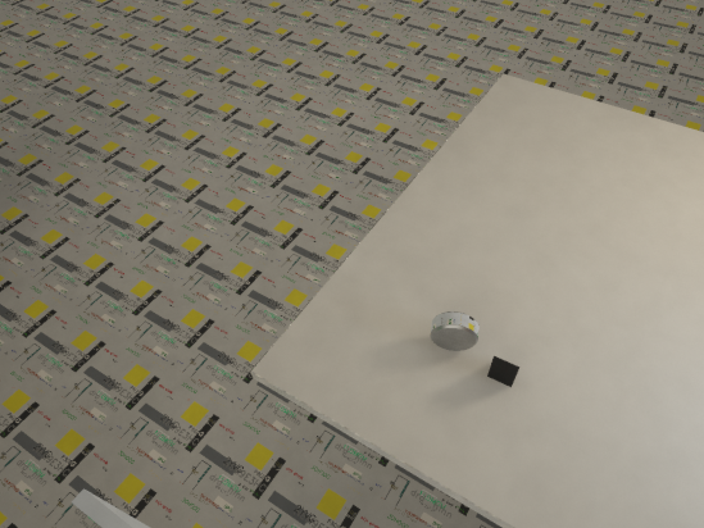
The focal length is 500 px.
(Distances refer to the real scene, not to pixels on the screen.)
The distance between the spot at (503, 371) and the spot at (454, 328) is 10.9 centimetres.
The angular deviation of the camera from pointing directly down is 40°.
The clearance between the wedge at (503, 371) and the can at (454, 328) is 4.1 centimetres.
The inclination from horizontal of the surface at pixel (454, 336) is 90°.
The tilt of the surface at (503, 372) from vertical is 0°.
